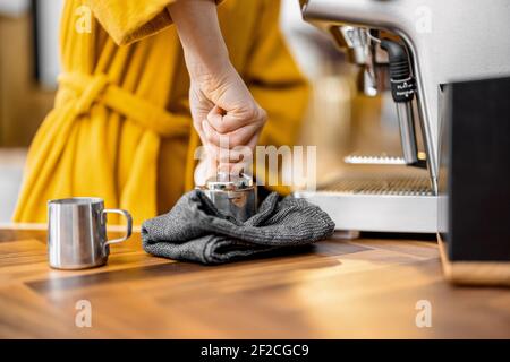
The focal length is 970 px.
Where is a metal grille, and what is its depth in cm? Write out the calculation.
Location: (382, 186)
Opposite edges: (319, 190), (430, 186)
Size in the image = √((430 − 319)² + (190 − 186)²) = 111 px
Actual size ≈ 17.1 cm
Distance from the camera = focal length × actual size / size in the image = 970 × 17.1 / 111 = 149.4 cm
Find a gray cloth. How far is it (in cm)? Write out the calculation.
Location: (230, 233)
Opposite edges: (142, 235), (332, 222)
Size in the image = √((332 − 142)² + (235 − 222)²) = 190 px
Actual size ≈ 23.9 cm
Distance from the camera = focal length × actual size / size in the image = 970 × 23.9 / 190 = 122.0 cm
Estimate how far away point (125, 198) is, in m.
1.493
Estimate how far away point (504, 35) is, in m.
1.265
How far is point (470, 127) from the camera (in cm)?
106.4
